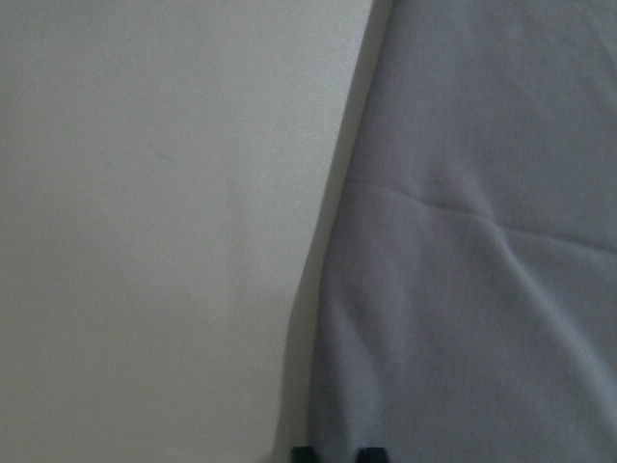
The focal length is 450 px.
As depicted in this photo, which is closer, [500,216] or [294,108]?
[294,108]

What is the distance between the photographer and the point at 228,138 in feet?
0.525

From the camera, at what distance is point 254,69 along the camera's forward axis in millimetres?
165

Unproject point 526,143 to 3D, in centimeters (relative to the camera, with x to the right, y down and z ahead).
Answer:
(10.0, -4.2, 20.5)

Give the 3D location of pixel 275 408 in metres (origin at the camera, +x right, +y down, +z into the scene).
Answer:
(-0.012, 0.061, 0.157)

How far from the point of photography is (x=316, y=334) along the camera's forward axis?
0.538ft

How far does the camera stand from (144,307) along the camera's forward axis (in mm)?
146

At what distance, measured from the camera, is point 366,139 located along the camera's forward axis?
0.178 m

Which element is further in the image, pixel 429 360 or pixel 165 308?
pixel 429 360

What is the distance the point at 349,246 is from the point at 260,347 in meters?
0.050

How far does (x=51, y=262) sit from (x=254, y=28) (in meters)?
0.108

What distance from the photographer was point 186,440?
0.147 m

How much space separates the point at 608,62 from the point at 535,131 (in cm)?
6.6

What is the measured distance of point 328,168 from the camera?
172 millimetres

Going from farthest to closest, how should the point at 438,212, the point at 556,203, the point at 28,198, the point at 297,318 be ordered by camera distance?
1. the point at 556,203
2. the point at 438,212
3. the point at 297,318
4. the point at 28,198

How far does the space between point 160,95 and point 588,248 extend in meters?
0.199

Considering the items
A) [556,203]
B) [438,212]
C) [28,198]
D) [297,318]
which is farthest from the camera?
[556,203]

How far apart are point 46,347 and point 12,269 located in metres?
0.026

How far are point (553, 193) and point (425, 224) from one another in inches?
2.82

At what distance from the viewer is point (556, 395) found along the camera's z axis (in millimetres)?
197

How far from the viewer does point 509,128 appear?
202mm

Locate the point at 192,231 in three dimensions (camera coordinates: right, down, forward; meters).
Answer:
(-0.040, -0.001, 0.153)

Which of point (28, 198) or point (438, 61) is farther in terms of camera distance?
point (438, 61)
